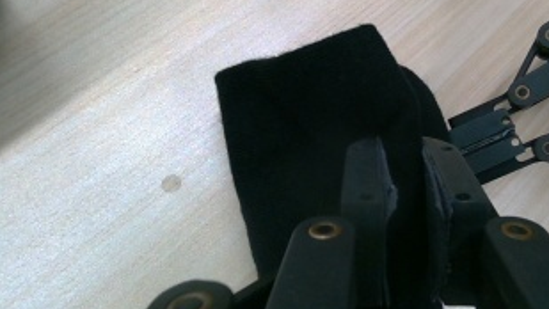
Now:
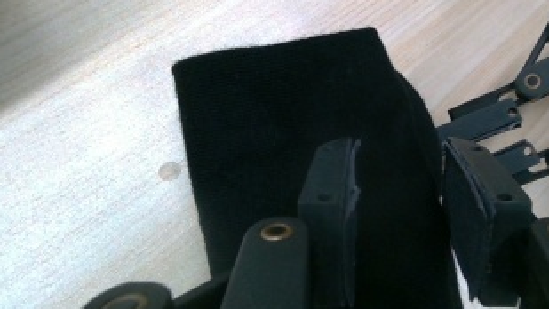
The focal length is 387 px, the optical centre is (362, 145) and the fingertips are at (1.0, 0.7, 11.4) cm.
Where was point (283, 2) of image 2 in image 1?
[269, 22]
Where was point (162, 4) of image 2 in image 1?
[157, 31]
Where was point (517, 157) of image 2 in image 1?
[505, 147]
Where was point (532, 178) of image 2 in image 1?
[519, 166]
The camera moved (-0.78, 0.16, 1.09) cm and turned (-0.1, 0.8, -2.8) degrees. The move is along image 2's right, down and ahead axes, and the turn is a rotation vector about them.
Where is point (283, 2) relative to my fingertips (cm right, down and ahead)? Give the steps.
In image 1: (269, 22)
Lens distortion: small
Corrected for the turn = (269, 22) rotated by (0.1, -0.8, 2.8) degrees = (269, 16)
Parallax in x = 269 - 283 = -14 px
Pixels from centre = 269 - 362 = -93 px
Depth = (focal length × move right - pixels from centre × move ahead) / parallax = (387 × (-0.78) - (-93) × 1.09) / (-14) = (-301.86 - (-101.37)) / (-14) = -200.49 / (-14) = 14.3 cm
Right of the camera = (x - centre x) × depth / focal length = (283 - 362) × 14.3 / 387 = -2.9 cm
Down from the camera = (y - centre y) × depth / focal length = (2 - 145) × 14.3 / 387 = -5.3 cm
From the fingertips = (right, down, depth) - fingertips = (-2.9, -5.3, 14.3) - (1.0, 0.7, 11.4) = (-3.9, -6.0, 2.9) cm
Would the fingertips close on that exact spot? no
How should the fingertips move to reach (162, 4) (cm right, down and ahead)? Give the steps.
In image 1: (157, 31)
Lens distortion: small
Corrected for the turn = (157, 31) rotated by (0.1, -0.8, 2.8) degrees = (156, 19)
Parallax in y = 19 - 4 = 15 px
Pixels from centre = 19 - 145 = -126 px
Depth = (focal length × move down - pixels from centre × move ahead) / parallax = (387 × 0.16 - (-126) × 1.09) / 15 = (61.92 - (-137.34)) / 15 = 199.26 / 15 = 13.3 cm
Right of the camera = (x - centre x) × depth / focal length = (162 - 362) × 13.3 / 387 = -6.9 cm
Down from the camera = (y - centre y) × depth / focal length = (4 - 145) × 13.3 / 387 = -4.8 cm
From the fingertips = (right, down, depth) - fingertips = (-6.9, -4.8, 13.3) - (1.0, 0.7, 11.4) = (-7.9, -5.5, 1.9) cm
Would the fingertips close on that exact spot? no
